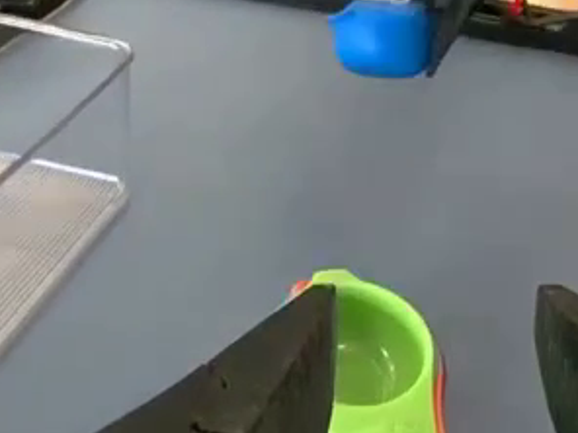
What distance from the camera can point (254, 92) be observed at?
535mm

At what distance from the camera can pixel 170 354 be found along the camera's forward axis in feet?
1.111

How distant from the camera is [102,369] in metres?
0.332

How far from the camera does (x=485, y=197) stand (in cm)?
43.9

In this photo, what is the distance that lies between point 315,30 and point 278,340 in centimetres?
57.9

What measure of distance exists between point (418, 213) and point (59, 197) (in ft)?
0.763

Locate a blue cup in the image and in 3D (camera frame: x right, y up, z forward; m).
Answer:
[381, 41], at (0.052, 0.096, 0.342)

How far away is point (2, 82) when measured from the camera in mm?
522

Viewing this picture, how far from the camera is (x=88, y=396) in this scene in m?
0.320

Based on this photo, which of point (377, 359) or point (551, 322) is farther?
point (377, 359)

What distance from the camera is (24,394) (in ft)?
1.056

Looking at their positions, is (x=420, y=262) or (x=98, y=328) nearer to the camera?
(x=98, y=328)

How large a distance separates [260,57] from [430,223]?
0.822 ft

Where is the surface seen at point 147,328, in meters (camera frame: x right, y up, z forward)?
(-0.073, -0.059, 0.352)

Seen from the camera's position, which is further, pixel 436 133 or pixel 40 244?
pixel 436 133

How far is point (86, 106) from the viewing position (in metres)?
0.335

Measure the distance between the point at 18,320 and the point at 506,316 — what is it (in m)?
0.267

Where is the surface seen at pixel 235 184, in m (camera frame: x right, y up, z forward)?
(-0.035, 0.022, 0.443)
